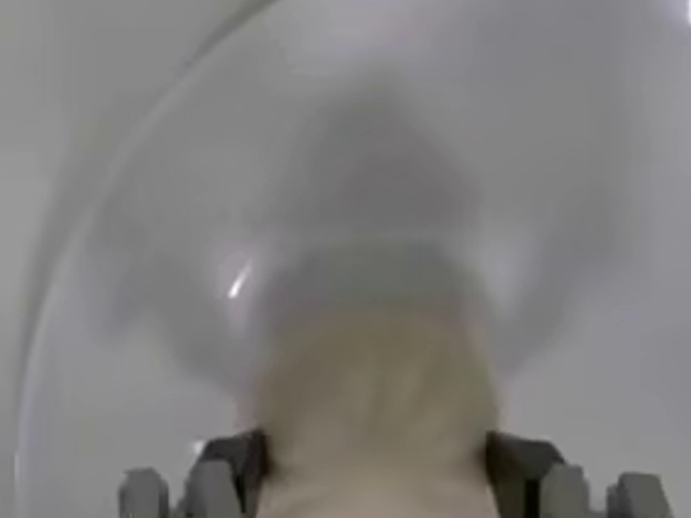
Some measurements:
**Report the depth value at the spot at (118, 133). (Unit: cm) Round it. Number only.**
25

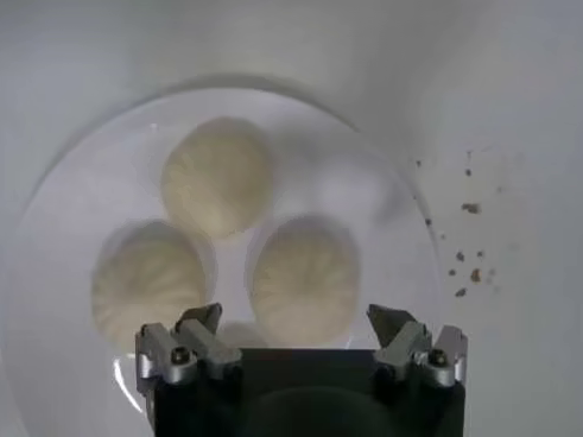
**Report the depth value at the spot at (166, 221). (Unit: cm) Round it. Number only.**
29

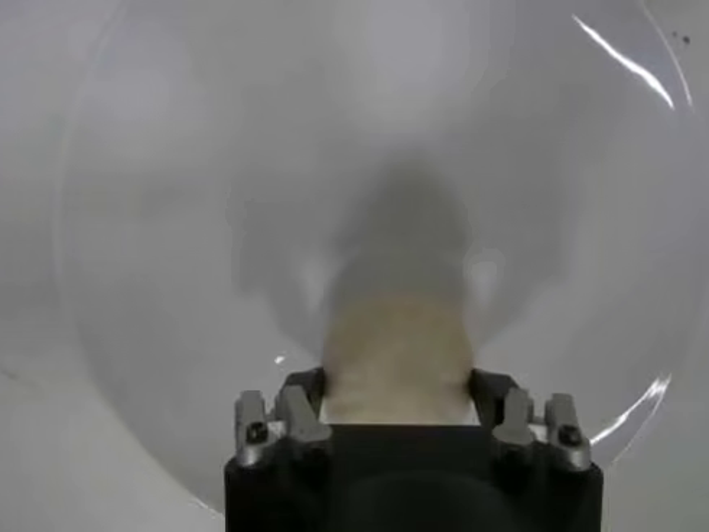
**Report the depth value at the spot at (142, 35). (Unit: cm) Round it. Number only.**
22

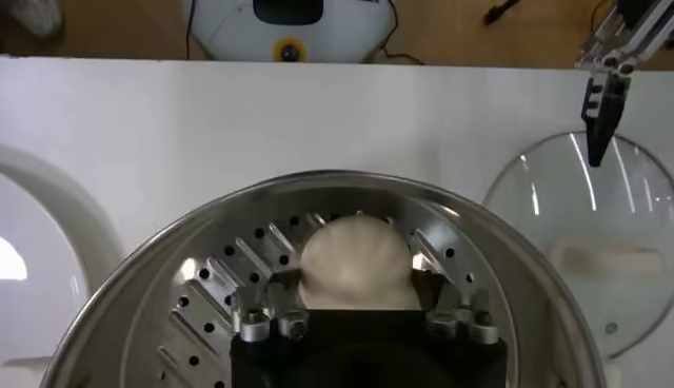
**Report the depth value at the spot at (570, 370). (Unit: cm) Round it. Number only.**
21

